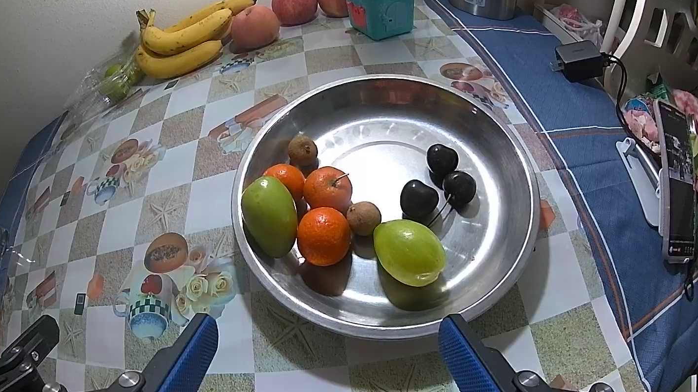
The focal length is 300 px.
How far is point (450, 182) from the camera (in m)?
0.21
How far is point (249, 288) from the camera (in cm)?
22.0
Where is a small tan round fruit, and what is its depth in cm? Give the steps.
Location: (364, 217)
Opposite edges: (359, 201), (368, 235)
Apparent size = sqrt((368 - 359)**2 + (235 - 201)**2) = 35 px
True size ~ 2.4 cm
Depth = focal length * true size / apparent size = 300 * 2.4 / 35 = 20.6 cm
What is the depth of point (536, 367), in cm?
15.5
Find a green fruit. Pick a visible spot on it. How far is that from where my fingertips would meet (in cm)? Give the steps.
Where the fingertips would meet: pixel (328, 317), depth ~ 12.9 cm
Green fruit: pixel (407, 248), depth ~ 17.8 cm
Ahead = object depth - fingertip depth = 17.8 - 12.9 = 4.9 cm
Right of the fingertips ~ 4.8 cm
Down from the fingertips ~ -2.8 cm
Distance = sqrt(ahead**2 + right**2 + down**2) = sqrt(4.9**2 + 4.8**2 + (-2.8)**2) = 7.4 cm
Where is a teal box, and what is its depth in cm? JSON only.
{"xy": [383, 13], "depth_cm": 29.6}
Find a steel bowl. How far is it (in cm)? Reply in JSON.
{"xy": [375, 126], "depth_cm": 26.6}
